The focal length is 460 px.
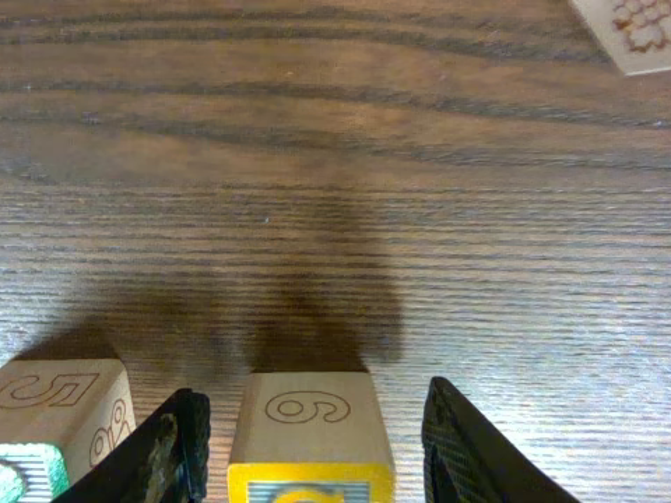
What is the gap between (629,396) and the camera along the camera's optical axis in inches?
4.56

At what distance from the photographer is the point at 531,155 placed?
0.322 feet

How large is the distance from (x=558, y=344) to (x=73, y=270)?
0.375 feet

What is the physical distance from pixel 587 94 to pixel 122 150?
9.7 centimetres

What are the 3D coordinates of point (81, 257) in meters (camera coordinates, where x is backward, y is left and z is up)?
(-0.098, 0.058, -0.001)

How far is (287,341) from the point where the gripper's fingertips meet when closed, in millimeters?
18

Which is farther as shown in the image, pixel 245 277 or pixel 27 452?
pixel 245 277

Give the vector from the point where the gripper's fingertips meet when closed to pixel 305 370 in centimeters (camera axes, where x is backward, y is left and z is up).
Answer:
(-1.4, -0.1, 0.5)

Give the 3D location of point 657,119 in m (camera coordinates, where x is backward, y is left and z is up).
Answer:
(-0.098, -0.066, 0.027)

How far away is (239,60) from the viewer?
0.089 m

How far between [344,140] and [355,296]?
35mm

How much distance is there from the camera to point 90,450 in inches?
3.45

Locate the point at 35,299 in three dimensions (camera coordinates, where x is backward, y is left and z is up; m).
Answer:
(-0.100, 0.070, -0.011)

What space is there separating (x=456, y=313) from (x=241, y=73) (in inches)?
2.79

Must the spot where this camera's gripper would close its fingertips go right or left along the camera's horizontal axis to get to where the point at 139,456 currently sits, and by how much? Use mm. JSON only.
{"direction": "left", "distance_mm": 20}

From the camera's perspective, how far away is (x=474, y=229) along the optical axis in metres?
0.102

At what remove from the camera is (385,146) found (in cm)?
9.6

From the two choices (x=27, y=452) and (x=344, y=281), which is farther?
(x=344, y=281)

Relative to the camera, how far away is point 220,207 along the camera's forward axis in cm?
9.7

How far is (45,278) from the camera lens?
99mm

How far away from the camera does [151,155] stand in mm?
93

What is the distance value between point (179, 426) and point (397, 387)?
0.179 ft

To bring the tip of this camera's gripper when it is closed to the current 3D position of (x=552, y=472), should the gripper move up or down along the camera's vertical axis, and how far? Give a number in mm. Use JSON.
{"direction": "down", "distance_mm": 24}

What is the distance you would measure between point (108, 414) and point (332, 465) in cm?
5.2
